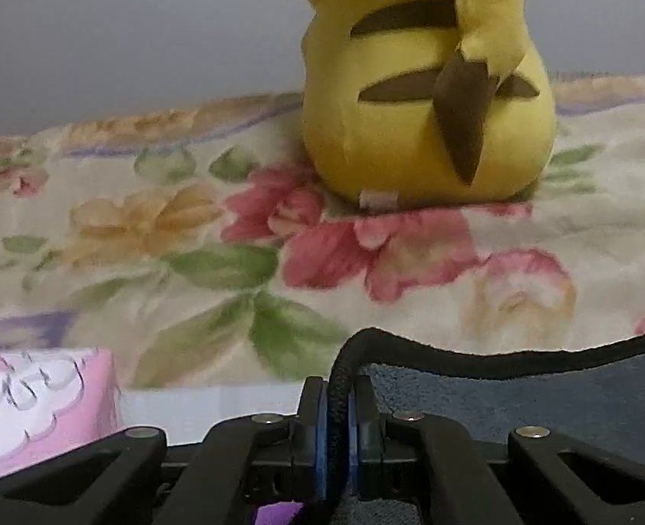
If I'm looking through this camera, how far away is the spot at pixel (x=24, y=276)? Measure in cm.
It's about 41.2 cm away.

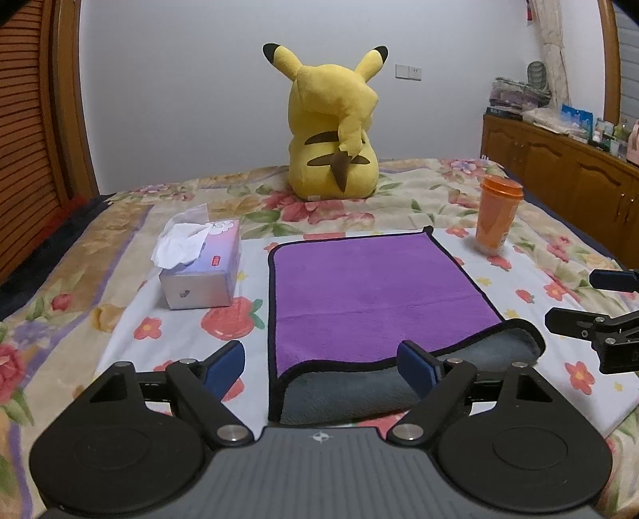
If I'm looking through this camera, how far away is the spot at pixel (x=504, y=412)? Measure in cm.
It's about 6.0 cm away.

